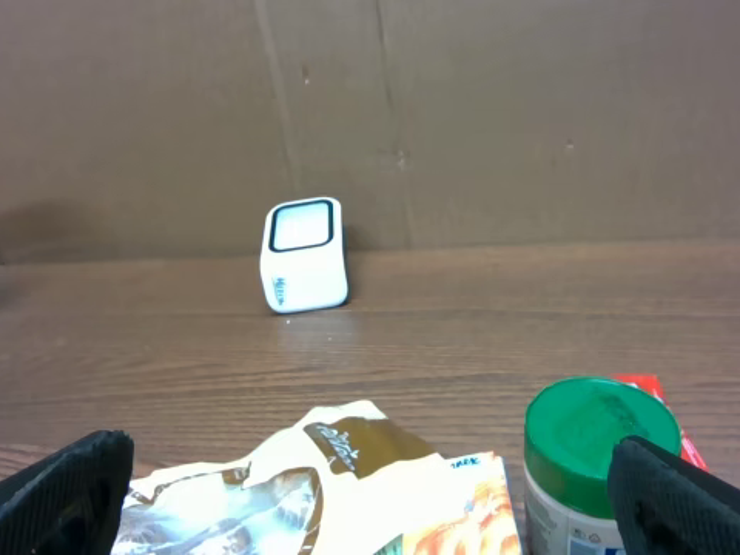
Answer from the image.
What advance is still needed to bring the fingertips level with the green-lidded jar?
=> Roughly 0.111 metres.
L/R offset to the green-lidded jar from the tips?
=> Right by 0.098 metres.
